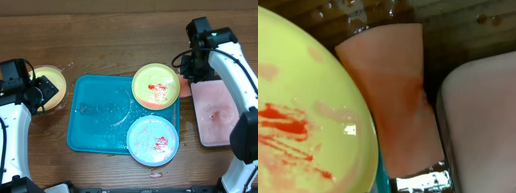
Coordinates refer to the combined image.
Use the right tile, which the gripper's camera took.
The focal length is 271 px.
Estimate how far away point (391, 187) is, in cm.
22.5
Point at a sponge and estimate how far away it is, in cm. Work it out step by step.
Pixel: (390, 95)
Endpoints: (373, 27), (432, 164)
Size in the image = sqrt((432 - 373)^2 + (164 - 27)^2) = 149 px
Physical size: about 9.6 cm
Depth = focal length * physical size / size in the image = 271 * 9.6 / 149 = 17.5 cm
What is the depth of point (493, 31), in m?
0.179
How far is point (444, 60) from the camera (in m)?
0.187
